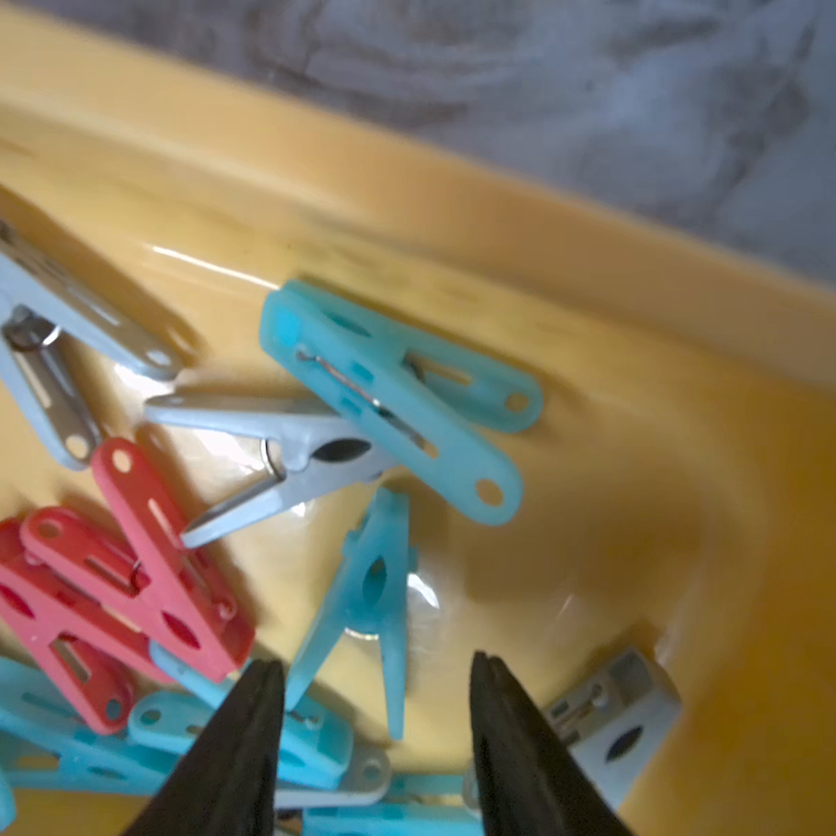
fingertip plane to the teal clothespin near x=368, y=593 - 1.3 centimetres
